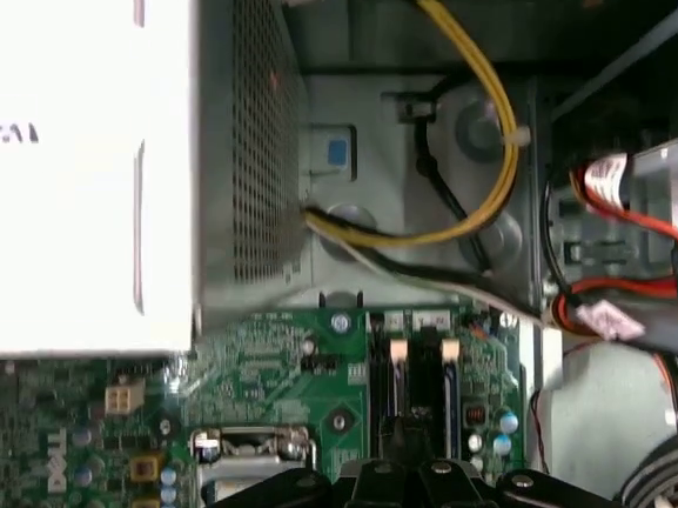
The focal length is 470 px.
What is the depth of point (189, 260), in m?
0.062
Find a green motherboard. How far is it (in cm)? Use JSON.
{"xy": [115, 443], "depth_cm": 19.8}
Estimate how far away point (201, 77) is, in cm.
6.5
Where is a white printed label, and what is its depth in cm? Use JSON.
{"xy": [604, 175], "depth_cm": 15.1}
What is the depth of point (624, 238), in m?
0.214
